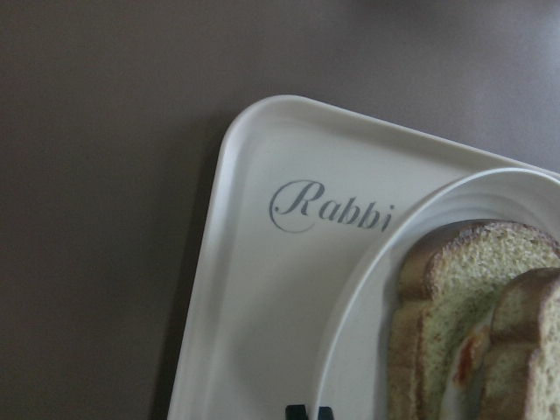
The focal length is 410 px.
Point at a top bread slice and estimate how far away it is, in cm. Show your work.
Location: (456, 271)
Edges: (388, 377), (513, 222)
Apparent size = √((513 - 388)² + (377 - 222)²) = 199 px
True size ≈ 8.9 cm
Distance from the camera = focal length · true size / apparent size = 410 · 8.9 / 199 = 18.3 cm
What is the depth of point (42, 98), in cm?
18.0
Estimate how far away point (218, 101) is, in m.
0.20
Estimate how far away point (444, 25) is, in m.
0.24
